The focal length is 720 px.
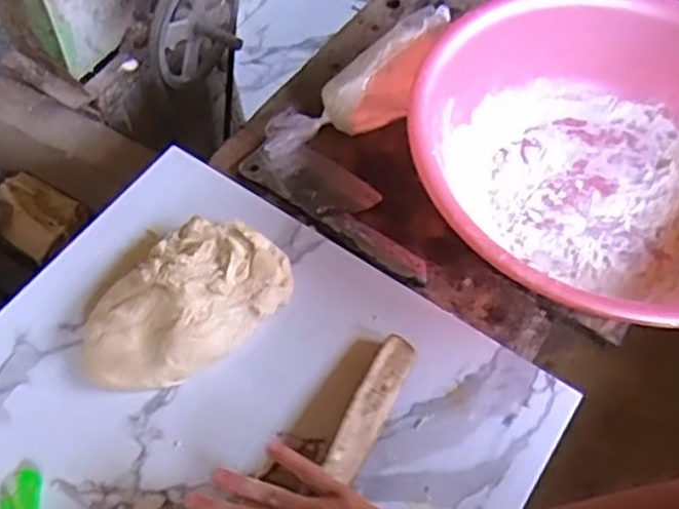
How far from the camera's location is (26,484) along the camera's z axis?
610mm

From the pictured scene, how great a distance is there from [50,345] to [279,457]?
0.26 m

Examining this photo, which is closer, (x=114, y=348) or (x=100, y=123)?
(x=114, y=348)

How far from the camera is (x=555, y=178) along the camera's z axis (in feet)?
2.67

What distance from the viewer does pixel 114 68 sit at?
1106 mm

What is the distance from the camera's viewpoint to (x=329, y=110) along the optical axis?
2.672 feet

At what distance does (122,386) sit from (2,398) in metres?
0.11

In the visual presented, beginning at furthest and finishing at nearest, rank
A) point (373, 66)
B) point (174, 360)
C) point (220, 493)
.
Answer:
point (373, 66)
point (174, 360)
point (220, 493)

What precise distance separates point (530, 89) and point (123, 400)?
57.6 cm

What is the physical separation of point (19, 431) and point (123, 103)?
0.61m

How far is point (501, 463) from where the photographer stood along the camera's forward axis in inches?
24.95

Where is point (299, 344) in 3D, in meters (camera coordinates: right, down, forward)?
(-0.038, 0.086, 0.688)

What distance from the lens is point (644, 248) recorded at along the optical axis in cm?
76.5

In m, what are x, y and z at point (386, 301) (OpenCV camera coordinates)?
(0.047, 0.046, 0.717)

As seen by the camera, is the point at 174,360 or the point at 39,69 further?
the point at 39,69

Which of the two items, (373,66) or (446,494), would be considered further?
(373,66)

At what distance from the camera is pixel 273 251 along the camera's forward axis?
70.1 centimetres

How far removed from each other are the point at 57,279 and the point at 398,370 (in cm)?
34.9

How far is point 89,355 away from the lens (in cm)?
64.8

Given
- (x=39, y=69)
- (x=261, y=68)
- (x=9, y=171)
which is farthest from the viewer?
(x=261, y=68)

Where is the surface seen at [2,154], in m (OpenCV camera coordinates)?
(-0.561, -0.167, 1.199)

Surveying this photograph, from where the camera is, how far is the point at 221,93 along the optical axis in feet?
4.41

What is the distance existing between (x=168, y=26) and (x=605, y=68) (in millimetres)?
608
